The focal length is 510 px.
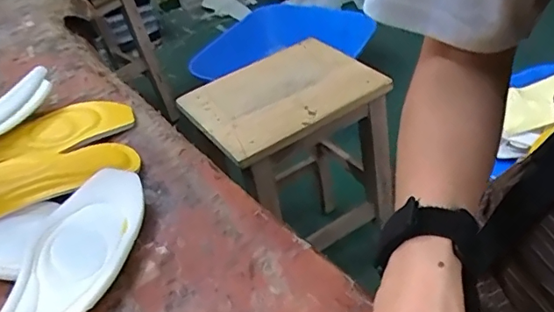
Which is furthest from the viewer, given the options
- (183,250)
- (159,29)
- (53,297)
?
(159,29)

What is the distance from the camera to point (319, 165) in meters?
1.238

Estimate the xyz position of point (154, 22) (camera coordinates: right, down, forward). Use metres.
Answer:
(-0.515, -0.563, 2.150)

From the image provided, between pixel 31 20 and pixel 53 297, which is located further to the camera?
pixel 31 20

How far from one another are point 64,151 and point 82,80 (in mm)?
145

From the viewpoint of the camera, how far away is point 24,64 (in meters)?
0.708

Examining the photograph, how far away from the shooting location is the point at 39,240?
0.404m

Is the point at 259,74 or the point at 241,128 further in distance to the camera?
the point at 259,74

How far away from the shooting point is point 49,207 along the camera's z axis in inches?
17.14

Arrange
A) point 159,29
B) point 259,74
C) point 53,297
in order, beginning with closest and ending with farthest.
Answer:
point 53,297 < point 259,74 < point 159,29

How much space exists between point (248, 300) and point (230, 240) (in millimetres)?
59

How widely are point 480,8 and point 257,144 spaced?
52.6 centimetres

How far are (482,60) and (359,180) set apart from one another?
0.782 meters

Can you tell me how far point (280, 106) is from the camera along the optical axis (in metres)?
0.906

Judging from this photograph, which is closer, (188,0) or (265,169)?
(265,169)

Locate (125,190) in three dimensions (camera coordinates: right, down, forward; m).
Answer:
(-0.128, 0.029, 0.432)

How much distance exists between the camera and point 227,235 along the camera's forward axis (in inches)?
16.15

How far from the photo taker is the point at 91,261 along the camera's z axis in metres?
0.386

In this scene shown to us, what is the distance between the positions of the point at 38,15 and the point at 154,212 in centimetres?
49.3

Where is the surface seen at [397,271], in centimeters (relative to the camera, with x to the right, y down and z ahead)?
(6.7, 6.4, 28.3)

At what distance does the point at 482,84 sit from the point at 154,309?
0.282 metres

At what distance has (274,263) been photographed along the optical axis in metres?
0.382

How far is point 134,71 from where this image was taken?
1.539 metres
